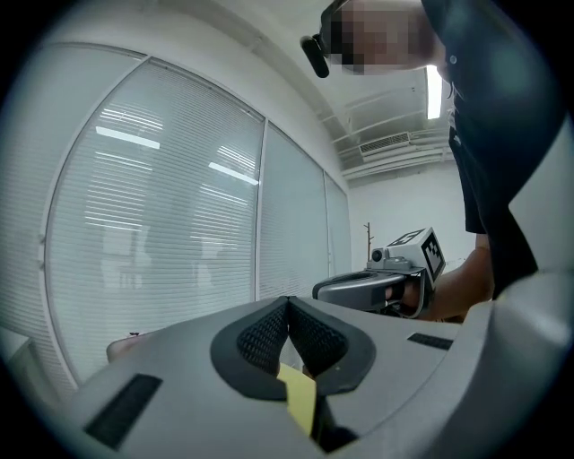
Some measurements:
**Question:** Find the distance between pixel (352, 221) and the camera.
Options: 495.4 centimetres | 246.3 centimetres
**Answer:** 246.3 centimetres

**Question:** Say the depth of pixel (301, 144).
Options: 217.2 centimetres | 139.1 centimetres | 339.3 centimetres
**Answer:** 139.1 centimetres

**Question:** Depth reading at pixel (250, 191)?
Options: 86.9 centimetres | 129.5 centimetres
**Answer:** 86.9 centimetres

